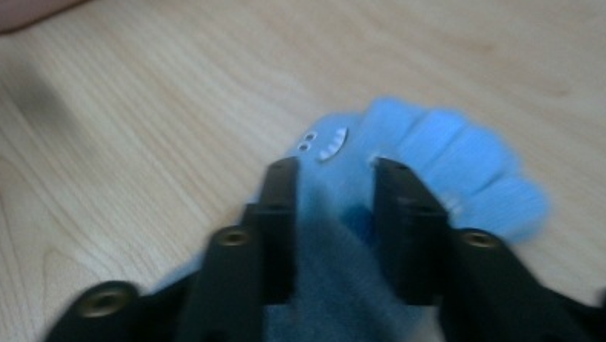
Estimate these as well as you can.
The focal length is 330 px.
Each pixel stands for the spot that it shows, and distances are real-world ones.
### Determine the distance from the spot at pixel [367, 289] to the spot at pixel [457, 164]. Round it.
0.05 m.

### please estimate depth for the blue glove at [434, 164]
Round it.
0.11 m.

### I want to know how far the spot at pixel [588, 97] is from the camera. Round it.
0.16 m.

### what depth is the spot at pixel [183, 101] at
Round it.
0.17 m.

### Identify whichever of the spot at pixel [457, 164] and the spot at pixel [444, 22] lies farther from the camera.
The spot at pixel [444, 22].

